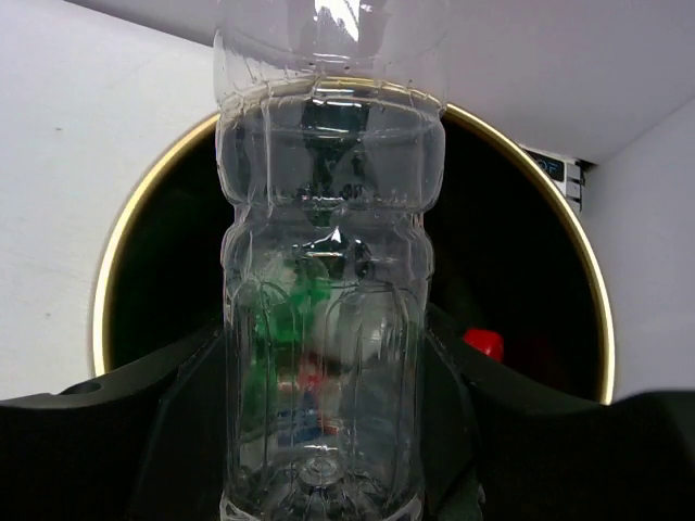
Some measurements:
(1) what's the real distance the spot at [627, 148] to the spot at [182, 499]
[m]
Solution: 0.63
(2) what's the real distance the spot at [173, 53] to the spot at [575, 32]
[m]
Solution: 0.45
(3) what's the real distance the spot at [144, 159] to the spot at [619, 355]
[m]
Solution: 0.56
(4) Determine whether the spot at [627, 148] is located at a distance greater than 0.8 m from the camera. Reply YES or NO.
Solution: NO
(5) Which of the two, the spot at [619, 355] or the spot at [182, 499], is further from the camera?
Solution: spot at [619, 355]
